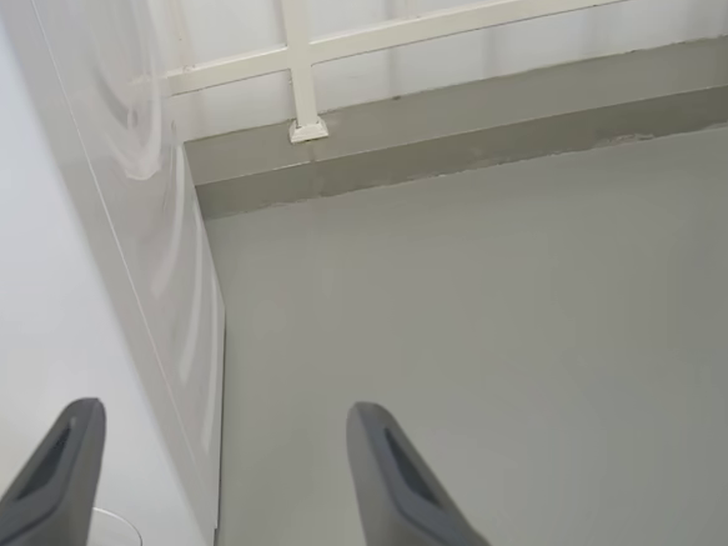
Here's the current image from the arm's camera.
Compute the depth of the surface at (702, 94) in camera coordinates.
106.9 cm

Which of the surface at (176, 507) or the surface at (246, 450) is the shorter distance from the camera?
The surface at (176, 507)

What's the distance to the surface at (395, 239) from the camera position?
93.7 cm

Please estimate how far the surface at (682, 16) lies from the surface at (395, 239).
68.9 cm

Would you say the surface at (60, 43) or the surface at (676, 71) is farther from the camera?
The surface at (676, 71)

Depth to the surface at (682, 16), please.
122.9 cm

